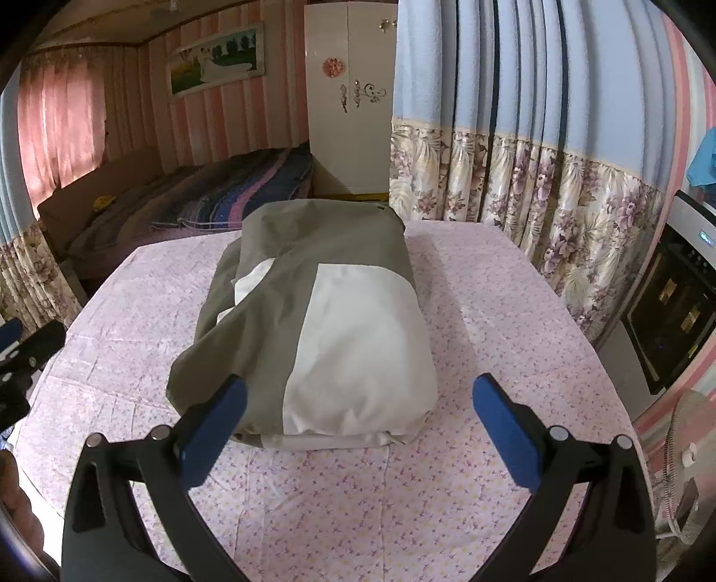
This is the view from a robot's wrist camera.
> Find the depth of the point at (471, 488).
Roughly 194 mm
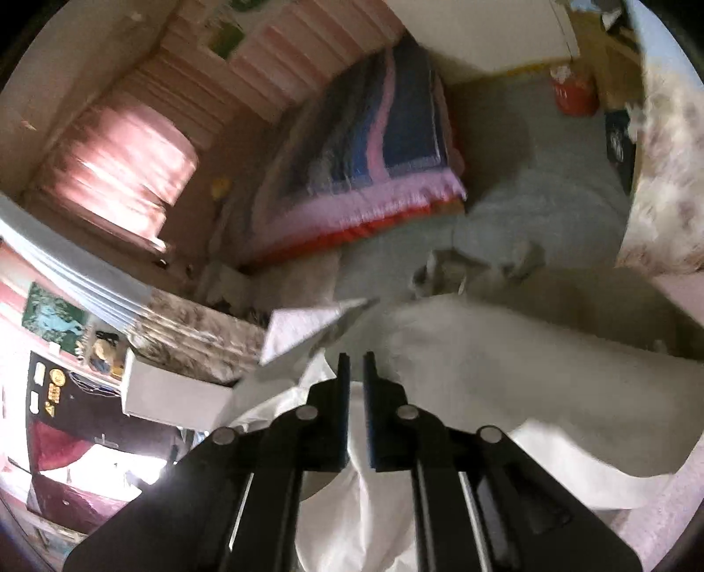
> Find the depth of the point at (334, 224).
Roughly 1456 mm
